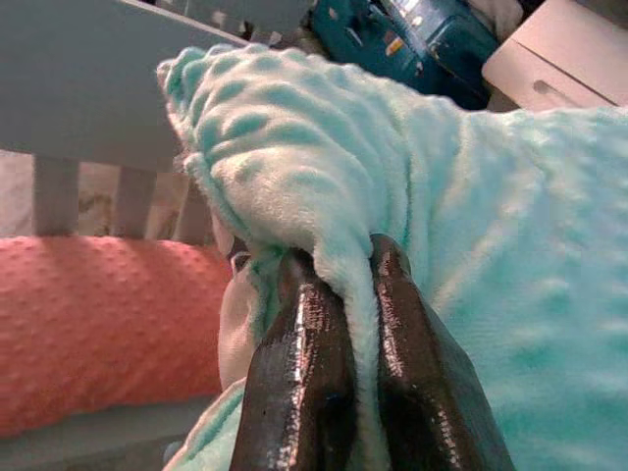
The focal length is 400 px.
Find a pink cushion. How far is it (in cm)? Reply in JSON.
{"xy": [110, 319], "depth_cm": 45.1}
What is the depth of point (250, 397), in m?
0.062
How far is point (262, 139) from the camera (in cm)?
10.8
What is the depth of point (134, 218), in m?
0.549
